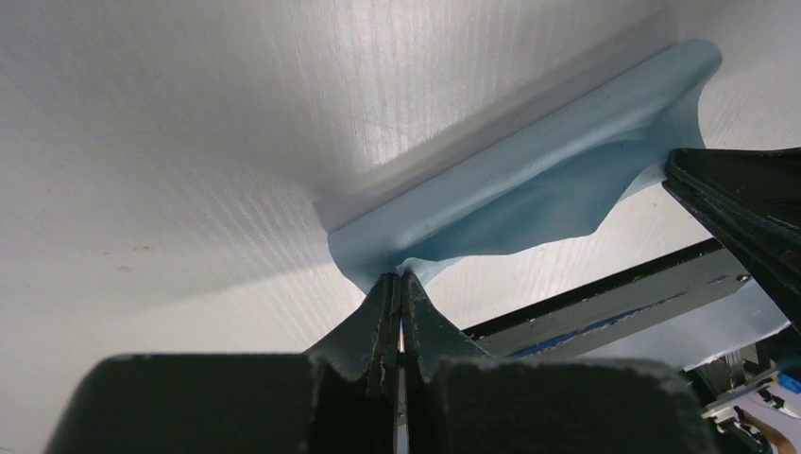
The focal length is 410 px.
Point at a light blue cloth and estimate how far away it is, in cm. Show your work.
Location: (532, 193)
Endpoints: (360, 288), (697, 103)
Size in the image = √((697 − 360)² + (288 − 103)²) = 384 px
Actual size ≈ 14.0 cm
Depth = focal length × actual size ÷ size in the image = 410 × 14.0 ÷ 384 = 14.9 cm
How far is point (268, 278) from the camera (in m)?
0.156
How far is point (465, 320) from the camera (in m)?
0.249
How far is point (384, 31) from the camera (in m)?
0.103
